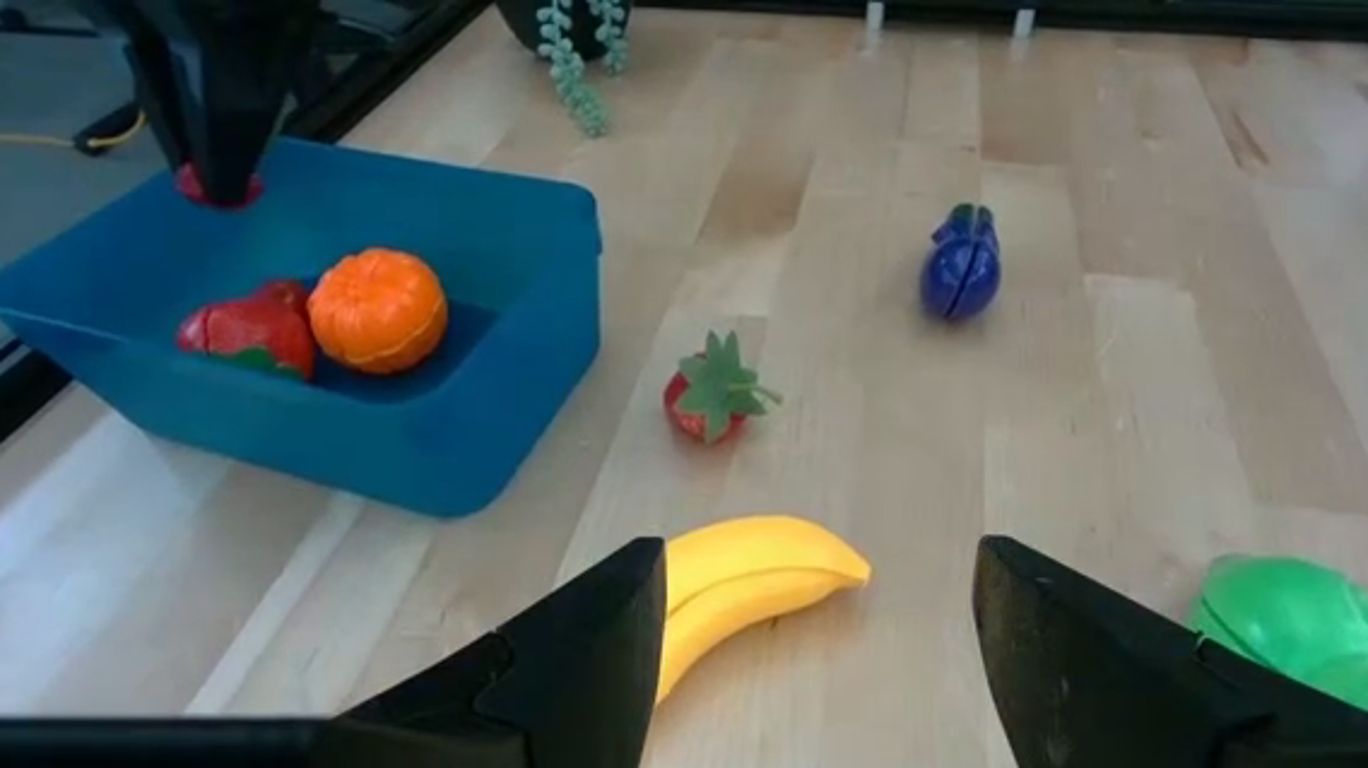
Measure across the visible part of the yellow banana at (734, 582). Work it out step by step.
Real span: about 3.1 cm
Edge pixels: (703, 528), (757, 622)
Apparent span = sqrt((757 - 703)^2 + (622 - 528)^2) = 108 px
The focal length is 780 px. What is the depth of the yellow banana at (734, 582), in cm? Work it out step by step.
Distance = focal length * real span / apparent span = 780 * 3.1 / 108 = 22.4 cm
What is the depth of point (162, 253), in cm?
31.4
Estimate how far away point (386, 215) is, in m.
0.330
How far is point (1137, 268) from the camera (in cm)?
36.6
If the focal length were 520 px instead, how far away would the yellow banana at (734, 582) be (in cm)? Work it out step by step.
Distance = focal length * real span / apparent span = 520 * 3.1 / 108 = 14.9 cm
